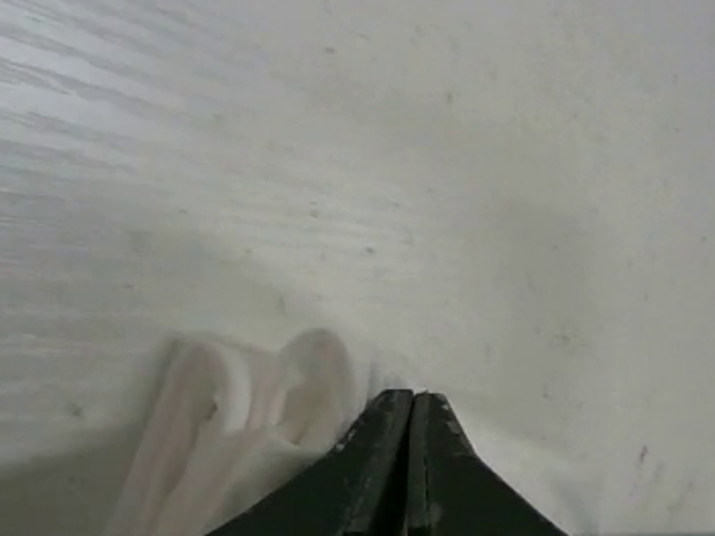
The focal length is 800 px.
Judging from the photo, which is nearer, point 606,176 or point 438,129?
point 438,129

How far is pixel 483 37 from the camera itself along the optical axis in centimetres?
19.4

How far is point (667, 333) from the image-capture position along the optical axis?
1.115 feet

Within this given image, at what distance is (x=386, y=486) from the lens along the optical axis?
0.328ft

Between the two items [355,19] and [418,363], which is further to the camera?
[418,363]

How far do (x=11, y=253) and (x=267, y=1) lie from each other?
0.200 ft

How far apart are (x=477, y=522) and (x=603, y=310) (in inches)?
8.24

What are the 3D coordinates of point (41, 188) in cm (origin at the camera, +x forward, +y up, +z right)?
(11.3, 1.1, -4.2)

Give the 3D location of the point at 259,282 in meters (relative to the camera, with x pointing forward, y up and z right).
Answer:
(0.146, -0.003, -0.017)

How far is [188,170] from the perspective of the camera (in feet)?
0.431

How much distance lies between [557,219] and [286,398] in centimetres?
12.2

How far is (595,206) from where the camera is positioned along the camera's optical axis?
25.9 cm

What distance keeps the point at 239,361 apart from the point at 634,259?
200mm

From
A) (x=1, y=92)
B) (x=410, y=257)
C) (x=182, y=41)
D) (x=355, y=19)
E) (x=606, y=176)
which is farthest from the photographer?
(x=606, y=176)

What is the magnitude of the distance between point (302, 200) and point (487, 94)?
0.070 meters

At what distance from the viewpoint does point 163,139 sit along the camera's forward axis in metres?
0.127

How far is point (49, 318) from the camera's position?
0.378 feet

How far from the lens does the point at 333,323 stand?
0.534ft

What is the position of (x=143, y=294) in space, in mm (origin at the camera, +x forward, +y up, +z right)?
(127, -4, -33)

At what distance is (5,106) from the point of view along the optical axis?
0.353ft

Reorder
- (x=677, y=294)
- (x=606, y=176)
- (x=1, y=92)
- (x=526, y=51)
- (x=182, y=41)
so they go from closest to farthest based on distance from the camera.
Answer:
1. (x=1, y=92)
2. (x=182, y=41)
3. (x=526, y=51)
4. (x=606, y=176)
5. (x=677, y=294)

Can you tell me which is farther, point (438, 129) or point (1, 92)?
point (438, 129)

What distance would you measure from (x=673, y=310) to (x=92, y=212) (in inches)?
11.26
